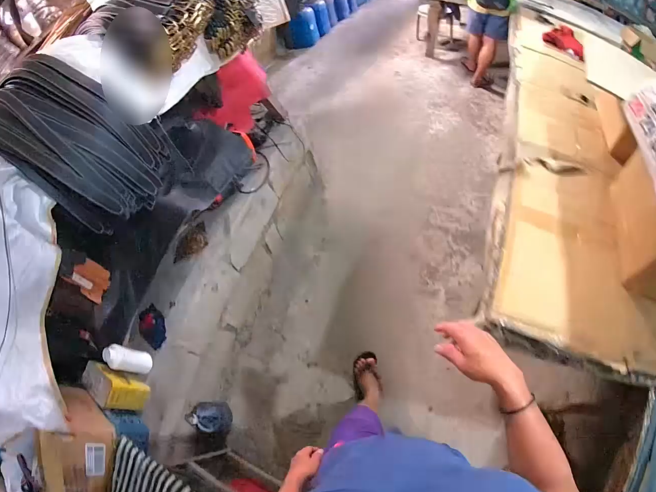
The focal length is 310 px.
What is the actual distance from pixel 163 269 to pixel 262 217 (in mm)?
544

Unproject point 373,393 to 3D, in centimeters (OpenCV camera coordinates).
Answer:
(17.3, 57.6, 110.3)

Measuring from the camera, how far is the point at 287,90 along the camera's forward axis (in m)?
2.309

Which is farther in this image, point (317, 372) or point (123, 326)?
point (317, 372)

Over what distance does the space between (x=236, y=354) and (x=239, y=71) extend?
1.282 meters

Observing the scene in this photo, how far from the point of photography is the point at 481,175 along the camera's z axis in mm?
1667

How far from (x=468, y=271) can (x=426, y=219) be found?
372mm

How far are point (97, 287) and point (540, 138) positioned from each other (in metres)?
1.469

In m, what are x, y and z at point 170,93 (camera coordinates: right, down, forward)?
(-0.497, -0.485, 0.796)

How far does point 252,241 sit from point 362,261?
1.865 ft

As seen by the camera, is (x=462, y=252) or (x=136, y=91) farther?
(x=462, y=252)

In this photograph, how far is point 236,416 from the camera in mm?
1220

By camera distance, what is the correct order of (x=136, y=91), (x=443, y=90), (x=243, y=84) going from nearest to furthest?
(x=136, y=91) → (x=243, y=84) → (x=443, y=90)

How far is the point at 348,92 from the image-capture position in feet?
7.253

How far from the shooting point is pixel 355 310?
1513mm

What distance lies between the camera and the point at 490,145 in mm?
1729

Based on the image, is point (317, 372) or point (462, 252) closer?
point (317, 372)

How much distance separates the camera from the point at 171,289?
1056 millimetres

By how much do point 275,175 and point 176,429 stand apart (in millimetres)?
1209

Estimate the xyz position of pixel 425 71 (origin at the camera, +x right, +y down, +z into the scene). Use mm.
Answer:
(752, -1424, 2127)

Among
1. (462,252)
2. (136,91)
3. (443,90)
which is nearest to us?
(136,91)

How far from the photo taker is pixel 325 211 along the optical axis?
179.7 cm

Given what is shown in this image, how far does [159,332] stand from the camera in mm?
1020
